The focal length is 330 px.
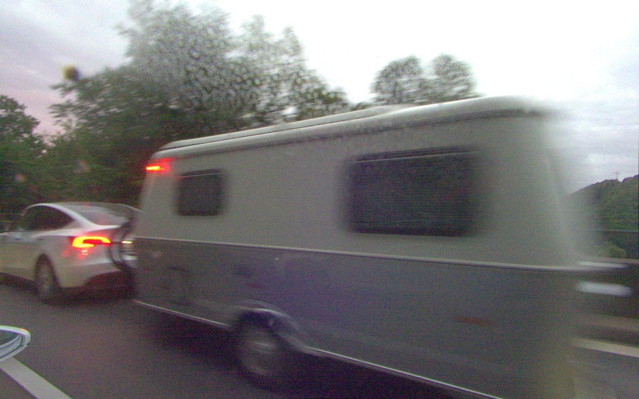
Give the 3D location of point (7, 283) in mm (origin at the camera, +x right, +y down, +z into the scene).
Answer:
(-6002, 1443, 6271)

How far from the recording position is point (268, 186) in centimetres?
276

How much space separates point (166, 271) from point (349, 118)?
4.11 metres

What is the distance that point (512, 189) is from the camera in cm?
184

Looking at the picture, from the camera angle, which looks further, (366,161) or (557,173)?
(366,161)

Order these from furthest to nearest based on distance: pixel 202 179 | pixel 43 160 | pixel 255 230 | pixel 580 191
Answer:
pixel 43 160 > pixel 202 179 > pixel 255 230 > pixel 580 191

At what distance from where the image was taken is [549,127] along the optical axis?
5.68 ft

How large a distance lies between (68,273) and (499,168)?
18.4 ft

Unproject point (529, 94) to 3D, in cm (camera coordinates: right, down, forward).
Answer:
(113, -58, 177)

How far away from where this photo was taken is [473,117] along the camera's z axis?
1.89m

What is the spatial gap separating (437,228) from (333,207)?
0.74m

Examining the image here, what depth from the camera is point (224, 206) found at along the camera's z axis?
292 centimetres

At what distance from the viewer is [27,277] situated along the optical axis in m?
5.82

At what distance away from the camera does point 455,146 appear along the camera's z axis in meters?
1.95

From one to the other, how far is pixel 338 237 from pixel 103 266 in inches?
156

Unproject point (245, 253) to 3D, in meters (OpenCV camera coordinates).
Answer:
(-0.63, 0.39, 2.77)

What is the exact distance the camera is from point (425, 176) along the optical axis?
201cm

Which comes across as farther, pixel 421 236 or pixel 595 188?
pixel 421 236

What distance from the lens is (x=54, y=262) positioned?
512 centimetres

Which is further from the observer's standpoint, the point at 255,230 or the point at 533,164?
the point at 255,230

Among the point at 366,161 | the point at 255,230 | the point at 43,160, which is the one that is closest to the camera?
the point at 366,161

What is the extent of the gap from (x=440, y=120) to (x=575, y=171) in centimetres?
74

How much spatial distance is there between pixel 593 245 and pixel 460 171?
0.73 meters
